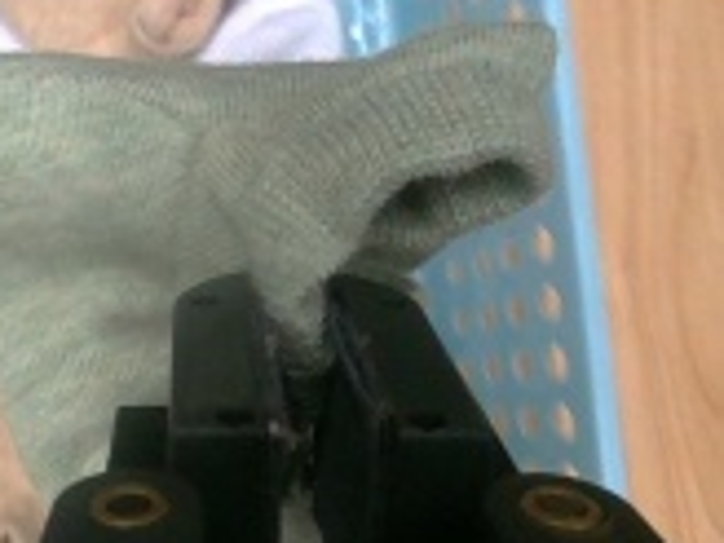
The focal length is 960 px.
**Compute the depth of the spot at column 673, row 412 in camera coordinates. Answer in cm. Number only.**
34.4

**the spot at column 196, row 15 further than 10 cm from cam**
yep

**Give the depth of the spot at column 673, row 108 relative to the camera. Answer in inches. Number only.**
14.3

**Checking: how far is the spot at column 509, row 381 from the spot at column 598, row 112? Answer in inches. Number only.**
4.8

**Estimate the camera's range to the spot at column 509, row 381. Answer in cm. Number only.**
27.4

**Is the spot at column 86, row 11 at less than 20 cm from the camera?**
nope

